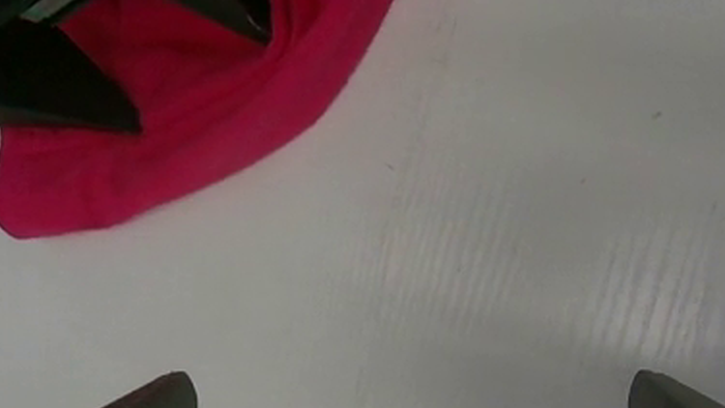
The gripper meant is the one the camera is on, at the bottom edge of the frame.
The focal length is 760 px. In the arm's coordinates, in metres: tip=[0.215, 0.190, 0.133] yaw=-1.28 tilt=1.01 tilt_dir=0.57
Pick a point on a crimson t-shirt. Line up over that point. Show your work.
Crimson t-shirt: at (217, 105)
Where the gripper would land: (552, 381)
Offset right in the picture ≈ -0.132 m
Offset up in the picture ≈ 0.113 m
Picture right, in the arm's axes = (cos(yaw), sin(yaw)) = (cos(-1.28), sin(-1.28)) = (0.287, -0.958)
Picture up, in the arm's axes = (-sin(yaw), cos(yaw)) = (0.958, 0.287)
Move = offset right * picture right + offset up * picture up = -0.132 * (0.287, -0.958) + 0.113 * (0.958, 0.287) = (0.070, 0.159) m
Target = tip + move = (0.215, 0.190) + (0.070, 0.159) = (0.285, 0.349) m
Length of the move = sqrt(0.070^2 + 0.159^2) = 0.174 m
Already lined up (within 0.02 m)? 0.174 >= 0.02, so no
